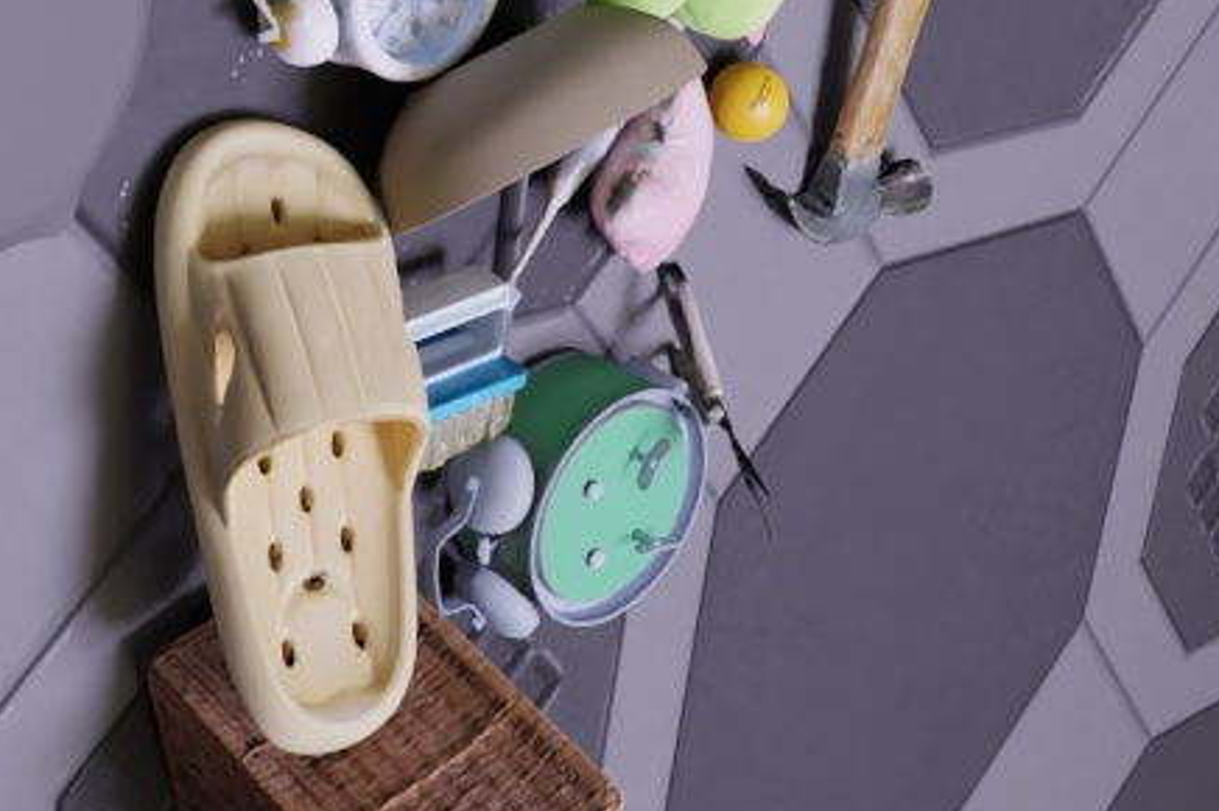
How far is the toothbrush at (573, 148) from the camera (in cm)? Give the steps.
Opposite edges: (671, 20), (518, 309)
Real size across the view ≈ 15.3 cm
Size in the image = sqrt((671 - 518)^2 + (309 - 20)^2) = 327 px
Focal length ≈ 2570 px
Depth = focal length * real size / size in the image = 2570 * 15.3 / 327 = 120.2 cm
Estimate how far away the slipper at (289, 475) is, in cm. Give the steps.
Opposite edges: (245, 116), (361, 743)
Real size across the view ≈ 25.8 cm
Size in the image = sqrt((361 - 245)^2 + (743 - 116)^2) = 638 px
Depth = focal length * real size / size in the image = 2570 * 25.8 / 638 = 103.9 cm
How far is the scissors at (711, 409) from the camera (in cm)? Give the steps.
Opposite edges: (663, 264), (766, 533)
Real size across the view ≈ 14.1 cm
Size in the image = sqrt((766 - 663)^2 + (533 - 264)^2) = 288 px
Depth = focal length * real size / size in the image = 2570 * 14.1 / 288 = 125.8 cm
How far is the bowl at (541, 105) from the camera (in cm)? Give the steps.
Opposite edges: (376, 191), (681, 29)
Real size across the view ≈ 14.7 cm
Size in the image = sqrt((681 - 376)^2 + (191 - 29)^2) = 345 px
Depth = focal length * real size / size in the image = 2570 * 14.7 / 345 = 109.5 cm
